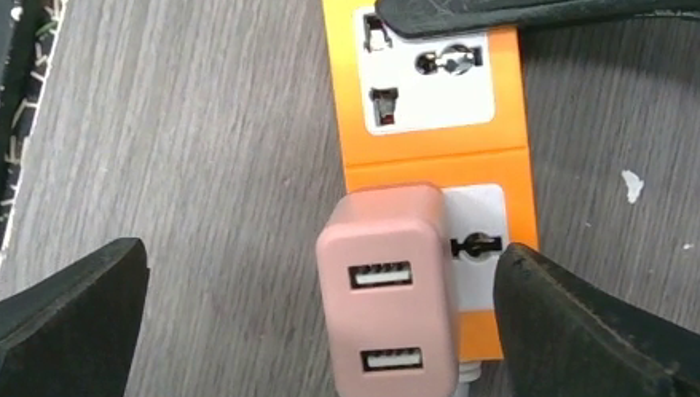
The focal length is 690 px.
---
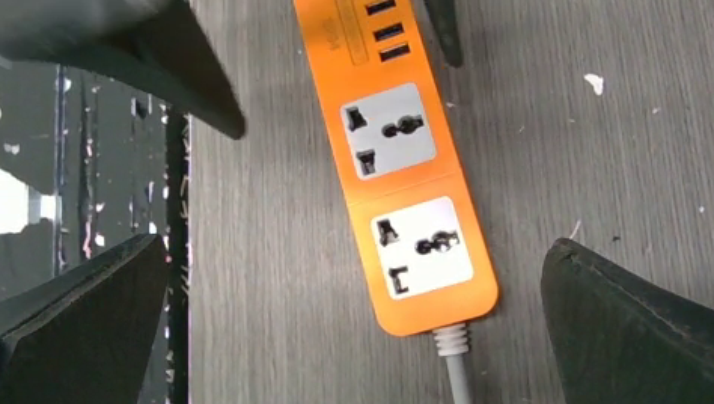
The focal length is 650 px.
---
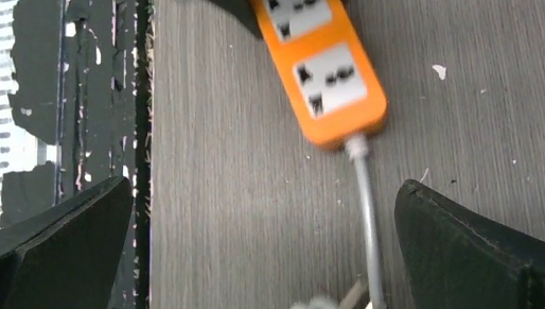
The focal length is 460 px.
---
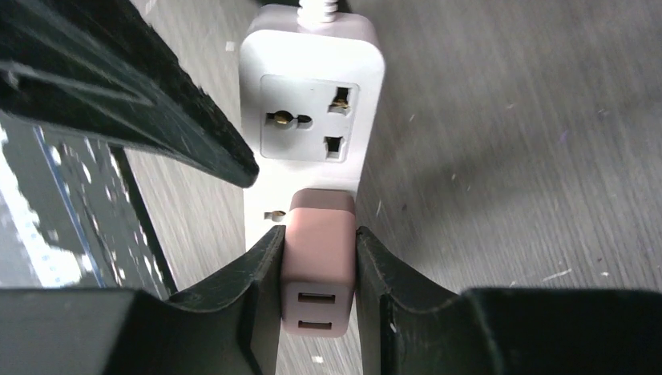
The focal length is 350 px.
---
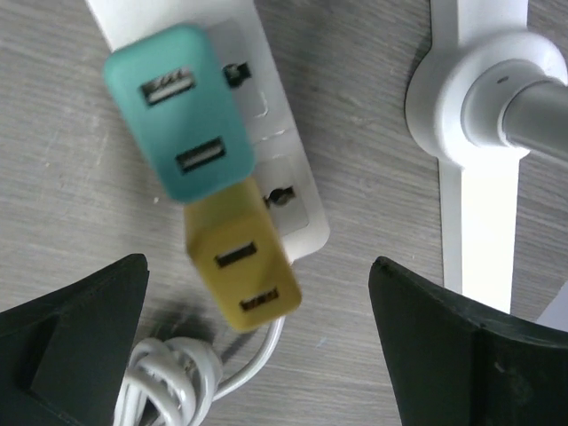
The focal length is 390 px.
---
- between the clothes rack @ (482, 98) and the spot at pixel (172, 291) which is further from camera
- The spot at pixel (172, 291).
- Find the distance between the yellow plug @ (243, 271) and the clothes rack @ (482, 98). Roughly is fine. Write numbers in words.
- Five inches.
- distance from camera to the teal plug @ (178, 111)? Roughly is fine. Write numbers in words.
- Three inches.
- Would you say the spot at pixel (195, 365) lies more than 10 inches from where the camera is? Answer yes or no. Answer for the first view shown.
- No.
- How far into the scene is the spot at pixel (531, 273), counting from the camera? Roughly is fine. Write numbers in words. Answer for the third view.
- Three inches.
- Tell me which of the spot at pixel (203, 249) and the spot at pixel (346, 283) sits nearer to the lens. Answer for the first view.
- The spot at pixel (346, 283).
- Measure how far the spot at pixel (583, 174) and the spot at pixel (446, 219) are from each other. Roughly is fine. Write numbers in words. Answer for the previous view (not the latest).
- Three inches.
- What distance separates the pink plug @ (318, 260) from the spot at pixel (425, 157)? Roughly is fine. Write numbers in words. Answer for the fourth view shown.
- Five inches.
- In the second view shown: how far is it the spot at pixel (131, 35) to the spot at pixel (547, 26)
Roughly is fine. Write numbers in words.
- Seven inches.
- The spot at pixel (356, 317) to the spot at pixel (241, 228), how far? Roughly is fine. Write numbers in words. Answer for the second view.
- Three inches.
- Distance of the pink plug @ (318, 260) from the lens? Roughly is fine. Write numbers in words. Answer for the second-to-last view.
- Five inches.
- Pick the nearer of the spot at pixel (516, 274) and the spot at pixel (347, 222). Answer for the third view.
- The spot at pixel (516, 274).
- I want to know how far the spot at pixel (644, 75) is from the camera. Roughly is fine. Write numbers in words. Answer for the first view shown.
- Nine inches.
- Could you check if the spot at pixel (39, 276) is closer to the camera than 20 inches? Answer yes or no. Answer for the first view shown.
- Yes.
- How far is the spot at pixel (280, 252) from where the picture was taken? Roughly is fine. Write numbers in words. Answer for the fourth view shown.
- Five inches.
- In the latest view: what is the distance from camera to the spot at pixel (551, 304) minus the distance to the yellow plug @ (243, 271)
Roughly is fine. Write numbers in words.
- Six inches.
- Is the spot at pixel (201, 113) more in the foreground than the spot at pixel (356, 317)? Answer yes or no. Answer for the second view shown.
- Yes.
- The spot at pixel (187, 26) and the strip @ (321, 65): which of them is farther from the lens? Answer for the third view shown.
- The spot at pixel (187, 26).
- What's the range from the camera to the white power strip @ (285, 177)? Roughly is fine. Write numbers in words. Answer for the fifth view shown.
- Six inches.
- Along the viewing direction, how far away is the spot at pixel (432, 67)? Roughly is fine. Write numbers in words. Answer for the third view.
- Eleven inches.
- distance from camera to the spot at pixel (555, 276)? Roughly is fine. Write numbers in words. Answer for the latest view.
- Ten inches.
